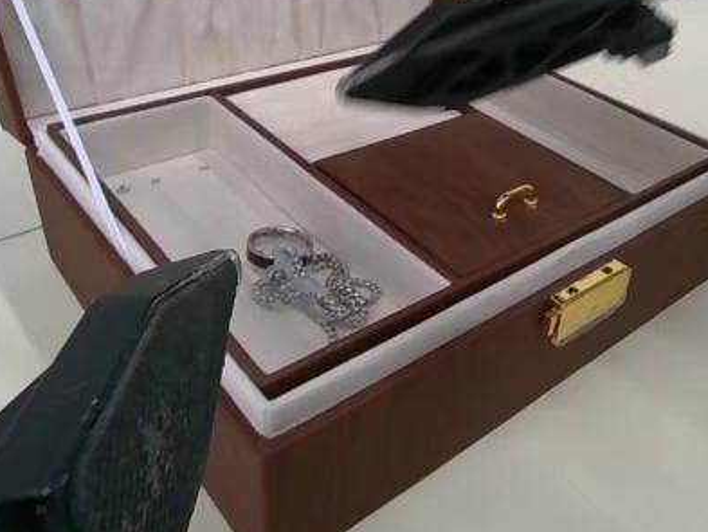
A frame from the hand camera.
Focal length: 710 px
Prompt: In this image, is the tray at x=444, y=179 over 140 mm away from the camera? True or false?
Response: True.

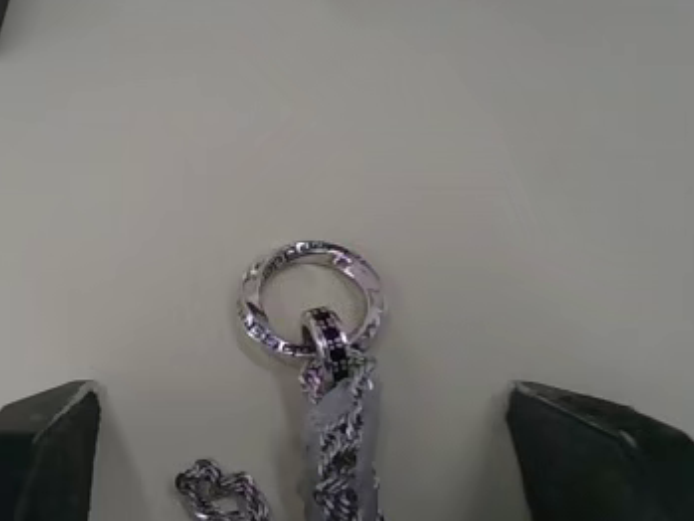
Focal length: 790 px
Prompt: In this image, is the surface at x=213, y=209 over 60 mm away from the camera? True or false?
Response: True.

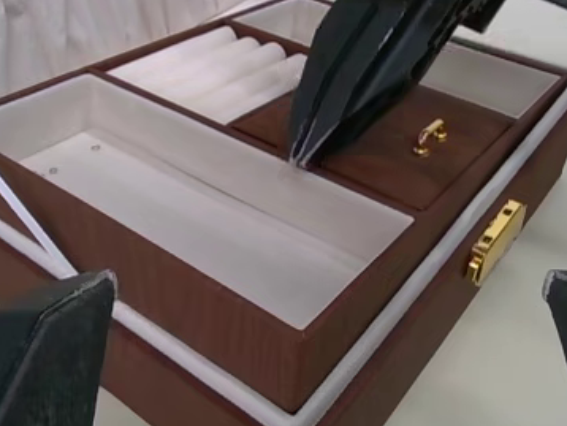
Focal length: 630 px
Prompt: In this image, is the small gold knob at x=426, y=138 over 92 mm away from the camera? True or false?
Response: True.

